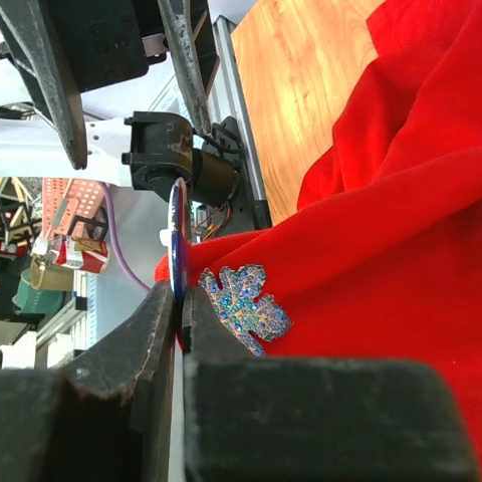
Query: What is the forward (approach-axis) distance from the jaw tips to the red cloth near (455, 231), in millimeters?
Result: 96 millimeters forward.
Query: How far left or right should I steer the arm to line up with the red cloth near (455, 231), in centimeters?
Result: Close to 16.8 centimeters right.
